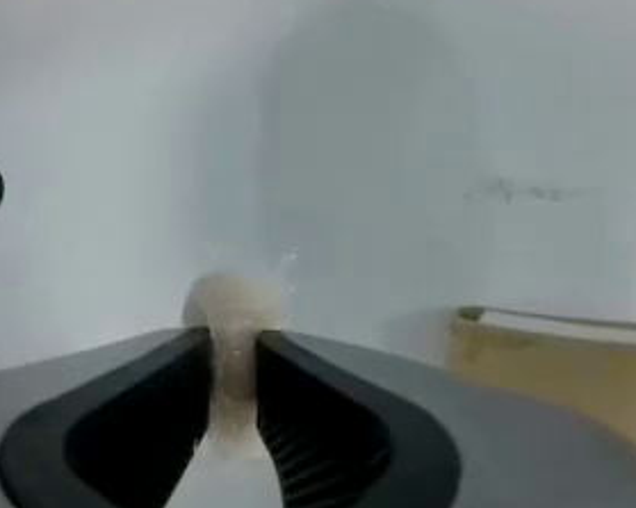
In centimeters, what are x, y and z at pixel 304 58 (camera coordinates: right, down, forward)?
(-0.7, -18.7, 29.9)

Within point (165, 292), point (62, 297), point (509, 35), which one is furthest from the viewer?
point (62, 297)

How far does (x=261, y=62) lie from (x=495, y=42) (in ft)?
0.732

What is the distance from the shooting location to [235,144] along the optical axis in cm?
34.0

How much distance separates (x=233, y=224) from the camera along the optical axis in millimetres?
359

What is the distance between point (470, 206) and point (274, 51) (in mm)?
236

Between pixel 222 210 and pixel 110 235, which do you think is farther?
pixel 110 235

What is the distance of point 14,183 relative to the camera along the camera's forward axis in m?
0.506

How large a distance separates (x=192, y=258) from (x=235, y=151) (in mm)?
135

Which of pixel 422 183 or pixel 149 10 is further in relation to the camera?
pixel 149 10

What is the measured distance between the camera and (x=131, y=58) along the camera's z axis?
363 millimetres

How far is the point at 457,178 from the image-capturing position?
0.285 m

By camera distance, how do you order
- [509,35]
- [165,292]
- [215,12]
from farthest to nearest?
[165,292], [215,12], [509,35]

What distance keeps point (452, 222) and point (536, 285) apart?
0.293 ft

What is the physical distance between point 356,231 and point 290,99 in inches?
5.58

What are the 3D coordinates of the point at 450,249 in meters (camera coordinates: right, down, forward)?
(0.112, -0.001, 0.299)

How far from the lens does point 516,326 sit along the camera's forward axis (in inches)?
9.93

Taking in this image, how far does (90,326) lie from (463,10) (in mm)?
625

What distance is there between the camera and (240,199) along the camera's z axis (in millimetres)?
350

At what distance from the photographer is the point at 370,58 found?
0.923 ft

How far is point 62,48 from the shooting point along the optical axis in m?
0.408

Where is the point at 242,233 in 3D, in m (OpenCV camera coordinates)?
(-0.078, -0.020, 0.357)

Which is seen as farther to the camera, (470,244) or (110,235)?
(110,235)
